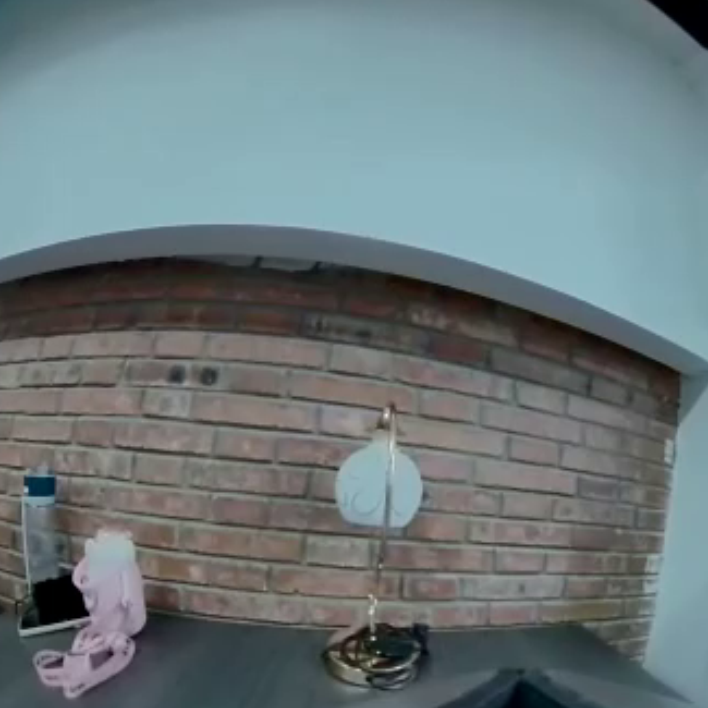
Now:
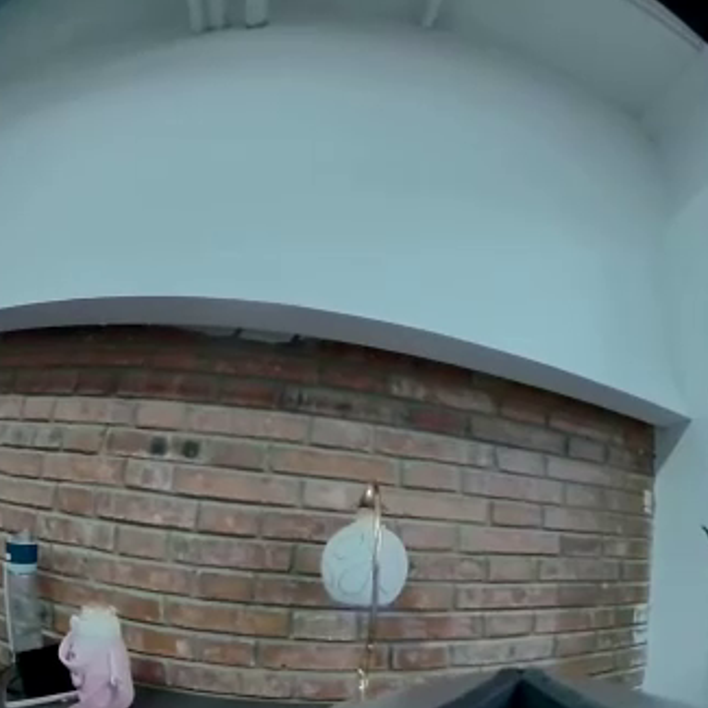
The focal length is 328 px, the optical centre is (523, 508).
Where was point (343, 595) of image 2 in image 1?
[355, 516]
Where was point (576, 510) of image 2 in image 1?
[595, 452]
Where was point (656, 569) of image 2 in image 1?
[672, 520]
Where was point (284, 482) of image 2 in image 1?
[301, 408]
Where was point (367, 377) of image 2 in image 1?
[387, 305]
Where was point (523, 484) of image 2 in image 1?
[543, 421]
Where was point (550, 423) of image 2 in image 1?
[573, 361]
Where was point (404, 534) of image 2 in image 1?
[419, 463]
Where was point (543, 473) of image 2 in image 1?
[563, 412]
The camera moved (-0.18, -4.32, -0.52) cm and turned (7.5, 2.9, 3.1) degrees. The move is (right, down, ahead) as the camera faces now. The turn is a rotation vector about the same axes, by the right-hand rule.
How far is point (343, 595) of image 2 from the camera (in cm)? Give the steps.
In image 1: (355, 516)
Lens distortion: too large to triangulate
Estimated depth ≈ 42.7 cm
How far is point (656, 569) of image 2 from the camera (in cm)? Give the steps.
In image 1: (672, 520)
Lens distortion: too large to triangulate
Estimated depth ≈ 84.8 cm
